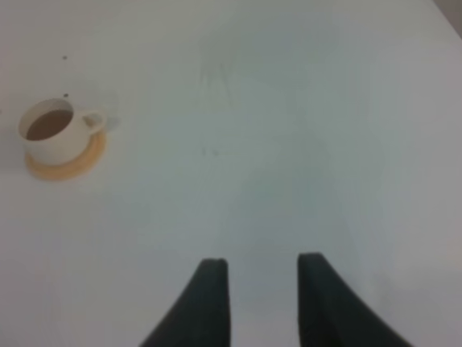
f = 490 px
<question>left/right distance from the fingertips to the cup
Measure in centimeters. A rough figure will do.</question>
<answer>left 16 cm</answer>
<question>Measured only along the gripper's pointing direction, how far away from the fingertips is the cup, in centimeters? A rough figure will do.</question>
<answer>~32 cm</answer>
